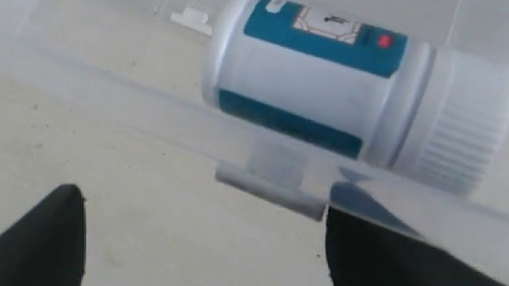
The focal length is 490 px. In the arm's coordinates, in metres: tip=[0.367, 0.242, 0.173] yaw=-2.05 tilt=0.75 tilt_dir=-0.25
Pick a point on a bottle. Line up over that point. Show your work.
Bottle: pixel (332, 90)
Going straight down, the gripper lands at: (265, 252)
Gap right in the picture ~ 0.030 m
Gap up in the picture ~ 0.019 m
Picture right, in the arm's axes = (cos(yaw), sin(yaw)) = (cos(-2.05), sin(-2.05)) = (-0.461, -0.887)
Picture up, in the arm's axes = (-sin(yaw), cos(yaw)) = (0.887, -0.461)
Move = gap right * picture right + gap up * picture up = 0.030 * (-0.461, -0.887) + 0.019 * (0.887, -0.461) = (0.003, -0.035) m
New position = tip + move = (0.367, 0.242) + (0.003, -0.035) = (0.370, 0.207) m
Length of the move = sqrt(0.003**2 + (-0.035)**2) = 0.035 m
Lined up already (within 0.02 m)? 0.035 >= 0.02, so no
